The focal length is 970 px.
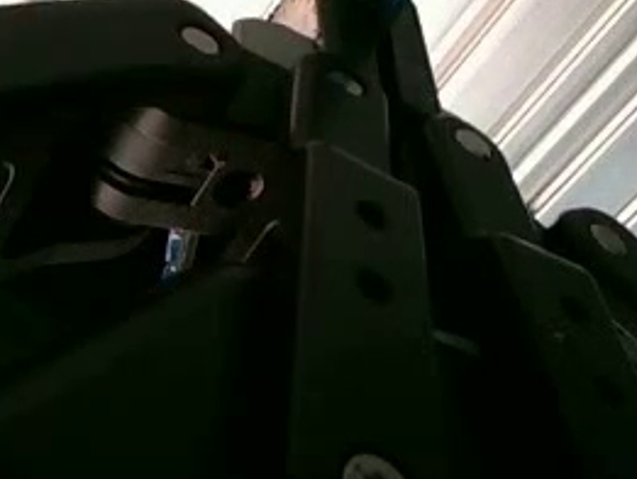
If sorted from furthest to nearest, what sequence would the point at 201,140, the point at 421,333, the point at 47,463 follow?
the point at 201,140 > the point at 421,333 > the point at 47,463

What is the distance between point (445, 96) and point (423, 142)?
309 millimetres

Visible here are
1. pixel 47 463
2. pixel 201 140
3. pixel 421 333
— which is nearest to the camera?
pixel 47 463

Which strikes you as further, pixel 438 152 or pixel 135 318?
pixel 438 152

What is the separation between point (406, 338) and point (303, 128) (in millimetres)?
34

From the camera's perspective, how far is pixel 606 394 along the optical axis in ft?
0.298

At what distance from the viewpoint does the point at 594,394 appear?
0.296 ft

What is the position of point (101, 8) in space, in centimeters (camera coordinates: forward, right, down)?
(11.0, -2.5, -2.7)

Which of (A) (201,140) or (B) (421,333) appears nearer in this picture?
(B) (421,333)

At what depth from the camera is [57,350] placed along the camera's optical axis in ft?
0.248

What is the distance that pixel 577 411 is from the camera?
0.285ft

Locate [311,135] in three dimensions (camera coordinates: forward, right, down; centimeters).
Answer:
(11.0, -0.1, -1.2)

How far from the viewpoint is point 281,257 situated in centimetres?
9.4

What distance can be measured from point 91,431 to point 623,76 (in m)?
0.390

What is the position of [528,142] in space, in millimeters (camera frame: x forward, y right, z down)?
(447, 96, -45)

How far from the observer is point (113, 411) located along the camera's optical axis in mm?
73

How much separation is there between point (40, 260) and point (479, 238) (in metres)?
0.048

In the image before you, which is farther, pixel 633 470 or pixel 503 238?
pixel 503 238

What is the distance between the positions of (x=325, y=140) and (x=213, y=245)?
1.9 cm

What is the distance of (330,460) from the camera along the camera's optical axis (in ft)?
0.237

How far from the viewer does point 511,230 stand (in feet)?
0.390

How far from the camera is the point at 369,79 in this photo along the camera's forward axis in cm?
13.1

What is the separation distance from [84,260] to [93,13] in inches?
1.11
